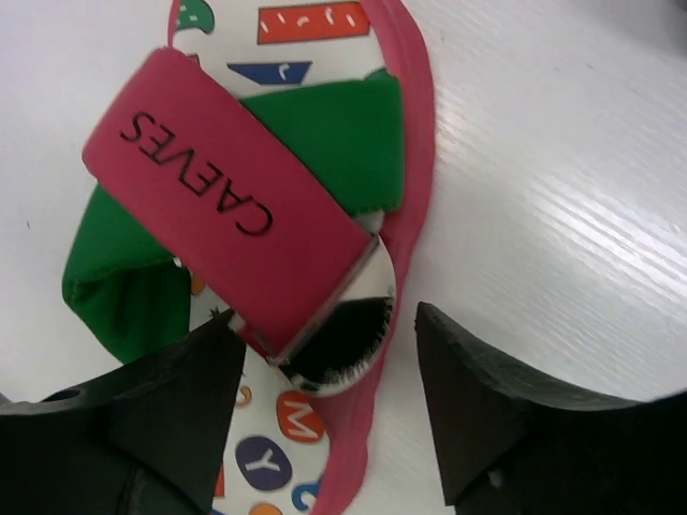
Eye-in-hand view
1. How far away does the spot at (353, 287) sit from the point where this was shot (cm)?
Around 12.7cm.
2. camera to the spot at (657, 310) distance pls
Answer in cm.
It's about 17.0cm away.
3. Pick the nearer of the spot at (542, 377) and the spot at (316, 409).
The spot at (542, 377) is closer.
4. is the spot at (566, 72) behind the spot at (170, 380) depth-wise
Yes
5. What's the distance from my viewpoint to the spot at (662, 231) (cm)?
Somewhere near 16.5cm.
